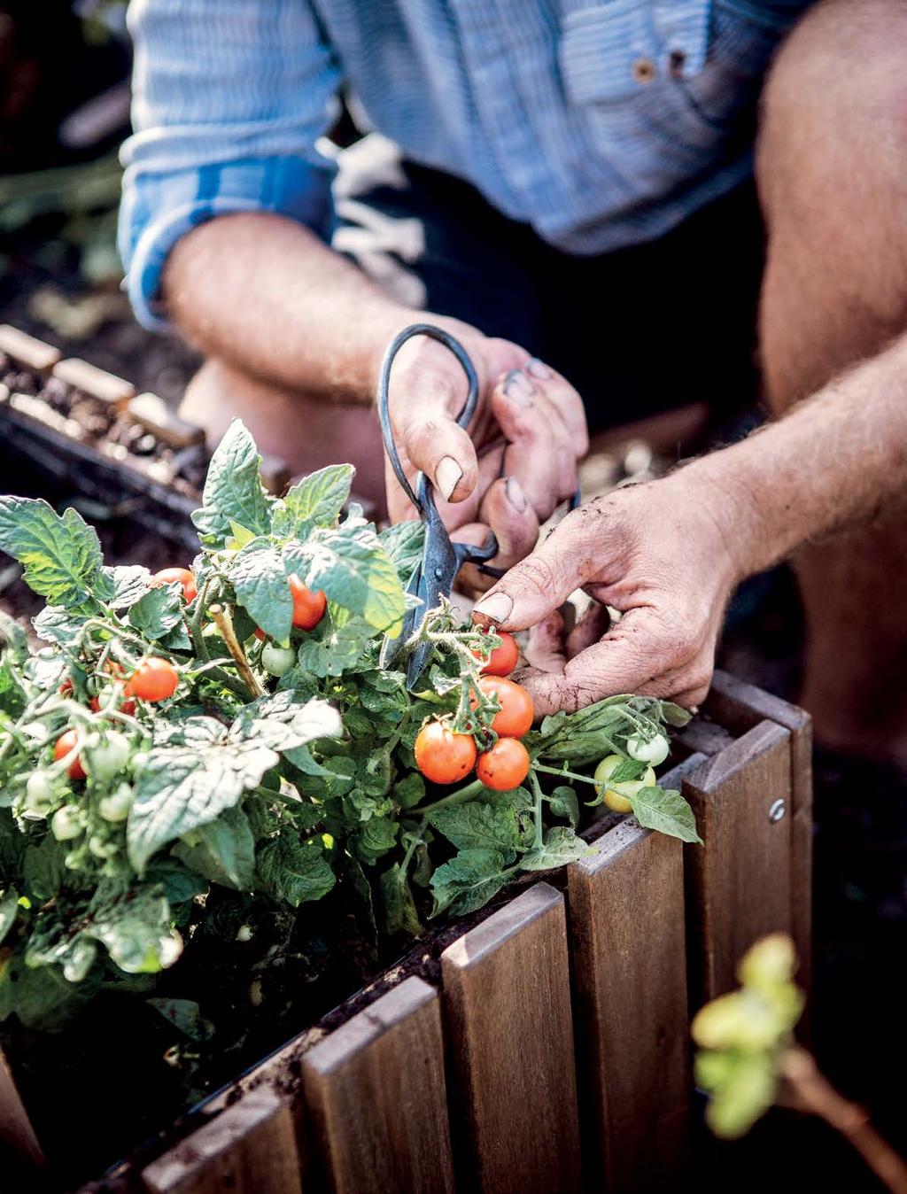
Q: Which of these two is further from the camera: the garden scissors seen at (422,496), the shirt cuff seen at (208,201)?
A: shirt cuff
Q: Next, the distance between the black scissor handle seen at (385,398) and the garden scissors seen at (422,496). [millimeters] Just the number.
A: 50
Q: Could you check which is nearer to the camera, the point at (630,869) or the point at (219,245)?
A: point at (630,869)
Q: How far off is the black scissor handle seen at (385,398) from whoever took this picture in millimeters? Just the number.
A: 746
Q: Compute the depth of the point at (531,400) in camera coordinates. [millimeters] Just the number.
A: 858
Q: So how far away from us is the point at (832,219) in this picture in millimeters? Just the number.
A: 905
